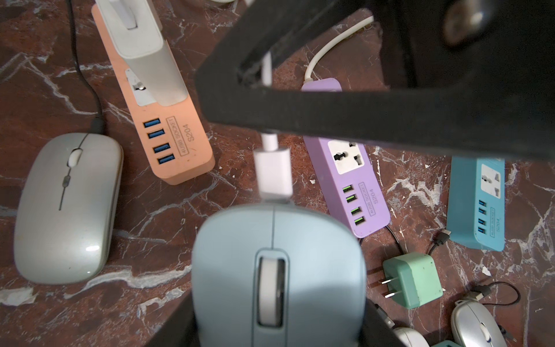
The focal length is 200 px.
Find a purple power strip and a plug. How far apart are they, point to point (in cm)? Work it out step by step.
Purple power strip: pixel (359, 181), depth ~ 20.0 cm
Plug: pixel (411, 280), depth ~ 19.9 cm
Difference in the image plane ~ 10.8 cm
Depth difference = 20.0 - 19.9 = 0.1 cm
Total distance = sqrt(difference in the image plane**2 + depth difference**2) = sqrt(10.8**2 + 0.1**2) = 10.8 cm
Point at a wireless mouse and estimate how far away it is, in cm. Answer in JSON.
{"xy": [64, 221], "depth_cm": 14.1}
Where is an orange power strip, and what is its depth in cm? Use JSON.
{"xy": [172, 135], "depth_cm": 16.4}
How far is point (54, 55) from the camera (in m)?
0.181
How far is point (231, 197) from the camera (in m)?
0.196
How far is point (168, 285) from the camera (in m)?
0.170
